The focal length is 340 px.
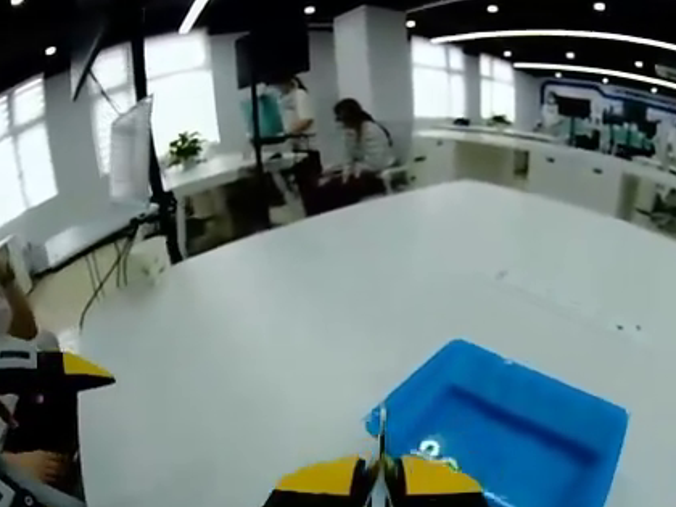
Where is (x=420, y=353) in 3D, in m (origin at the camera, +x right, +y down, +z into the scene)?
(0.086, 0.104, 0.336)

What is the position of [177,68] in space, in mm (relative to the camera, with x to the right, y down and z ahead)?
(-2056, -2368, 3494)

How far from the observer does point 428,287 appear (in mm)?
461

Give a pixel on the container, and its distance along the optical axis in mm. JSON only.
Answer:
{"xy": [517, 436], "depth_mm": 217}

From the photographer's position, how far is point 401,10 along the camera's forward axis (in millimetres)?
3581

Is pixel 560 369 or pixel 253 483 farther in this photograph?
pixel 560 369

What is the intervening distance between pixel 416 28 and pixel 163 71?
12.361 feet

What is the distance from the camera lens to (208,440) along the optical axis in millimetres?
255

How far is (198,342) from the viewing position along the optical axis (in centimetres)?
39.5

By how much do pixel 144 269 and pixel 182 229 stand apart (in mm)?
1476

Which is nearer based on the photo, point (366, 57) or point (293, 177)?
point (293, 177)

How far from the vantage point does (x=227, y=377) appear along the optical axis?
0.33m

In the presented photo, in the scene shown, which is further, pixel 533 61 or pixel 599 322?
pixel 533 61

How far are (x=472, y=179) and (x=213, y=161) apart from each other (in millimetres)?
2469

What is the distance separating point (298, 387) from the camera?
312 millimetres

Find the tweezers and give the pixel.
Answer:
(380, 446)

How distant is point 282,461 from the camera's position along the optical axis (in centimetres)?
23.3

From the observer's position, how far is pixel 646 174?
1.62 meters

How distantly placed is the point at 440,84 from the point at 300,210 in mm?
4267
